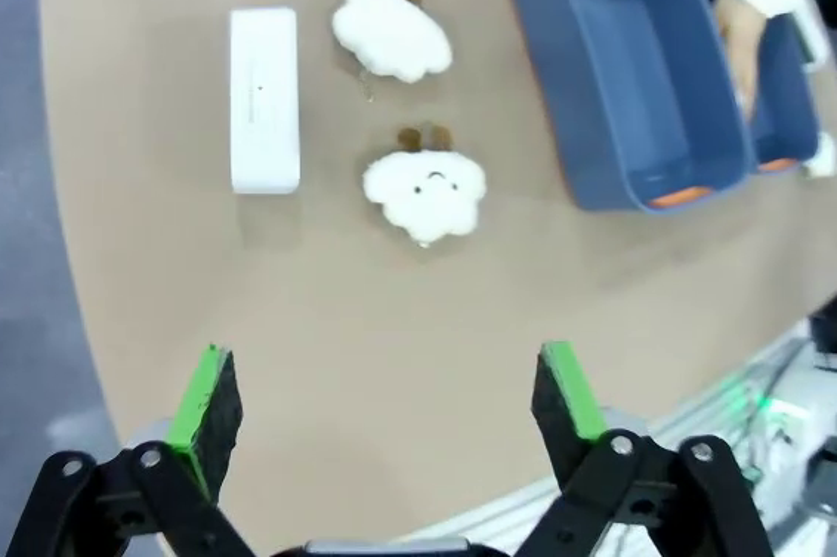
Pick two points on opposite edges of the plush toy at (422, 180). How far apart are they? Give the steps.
Physical span ≈ 9.1 cm
Edge pixels: (396, 152), (471, 232)
Apparent span = √((471 - 396)² + (232 - 152)²) = 110 px
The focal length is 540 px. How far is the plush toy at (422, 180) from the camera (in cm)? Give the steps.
Depth = focal length × physical span / apparent span = 540 × 9.1 / 110 = 44.7 cm
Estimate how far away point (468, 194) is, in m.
0.427
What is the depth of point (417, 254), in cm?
45.0
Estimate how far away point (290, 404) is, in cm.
41.1
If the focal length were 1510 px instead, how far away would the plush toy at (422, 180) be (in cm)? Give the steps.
Depth = focal length × physical span / apparent span = 1510 × 9.1 / 110 = 124.9 cm
